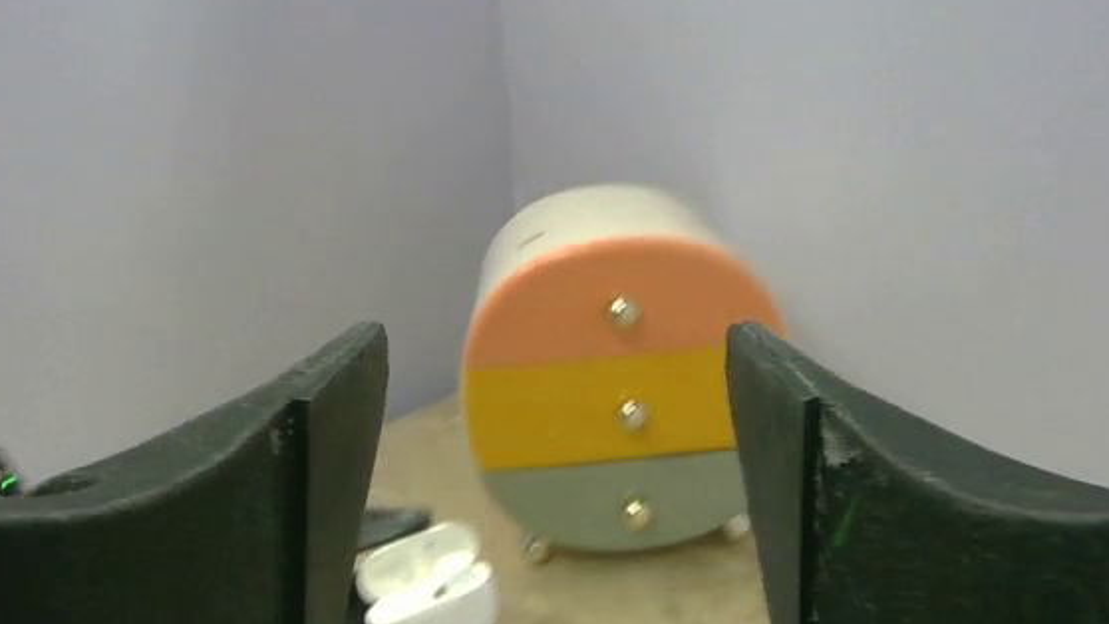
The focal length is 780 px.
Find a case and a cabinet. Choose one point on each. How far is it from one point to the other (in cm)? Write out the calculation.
Case: pixel (434, 605), depth ≈ 29.3 cm
Cabinet: pixel (619, 374), depth ≈ 52.6 cm
Difference in the image plane ≈ 10.1 cm
Depth difference = 52.6 − 29.3 = 23.3 cm
Total distance = √(difference in the image plane² + depth difference²) = √(10.1² + 23.3²) = 25.4 cm
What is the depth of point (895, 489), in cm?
7.5
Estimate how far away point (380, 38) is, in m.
0.770
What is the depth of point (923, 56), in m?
0.500
